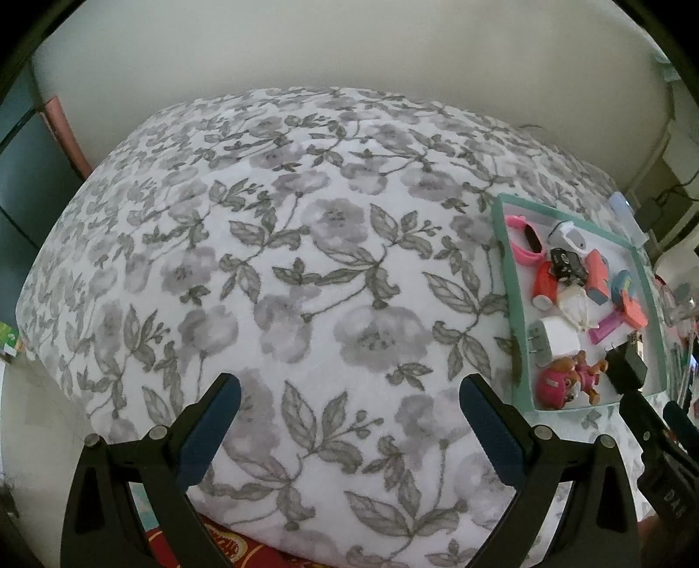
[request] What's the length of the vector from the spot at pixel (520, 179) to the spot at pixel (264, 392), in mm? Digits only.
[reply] 416
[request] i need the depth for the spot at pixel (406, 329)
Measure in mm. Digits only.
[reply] 218
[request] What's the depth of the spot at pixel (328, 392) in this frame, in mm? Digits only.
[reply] 196
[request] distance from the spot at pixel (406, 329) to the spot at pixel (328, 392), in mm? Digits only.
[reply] 81
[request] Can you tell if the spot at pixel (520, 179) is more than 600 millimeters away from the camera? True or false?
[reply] false
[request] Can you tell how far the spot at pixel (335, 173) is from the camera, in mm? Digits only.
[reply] 301
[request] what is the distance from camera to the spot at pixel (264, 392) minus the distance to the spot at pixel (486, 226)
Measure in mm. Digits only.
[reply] -70
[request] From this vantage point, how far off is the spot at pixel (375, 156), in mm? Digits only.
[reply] 314
